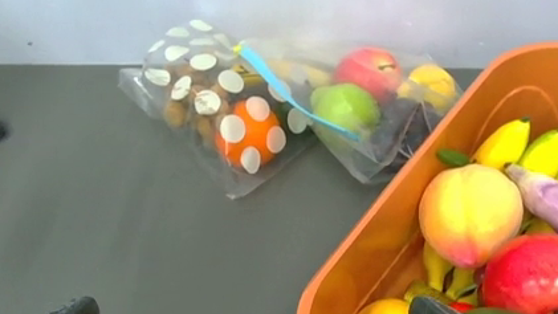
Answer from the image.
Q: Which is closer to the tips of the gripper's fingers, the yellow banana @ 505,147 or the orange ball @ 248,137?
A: yellow banana
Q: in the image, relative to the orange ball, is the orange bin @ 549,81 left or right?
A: right
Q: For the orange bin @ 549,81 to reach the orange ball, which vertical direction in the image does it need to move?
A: down
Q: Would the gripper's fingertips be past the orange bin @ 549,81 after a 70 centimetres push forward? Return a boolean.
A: True
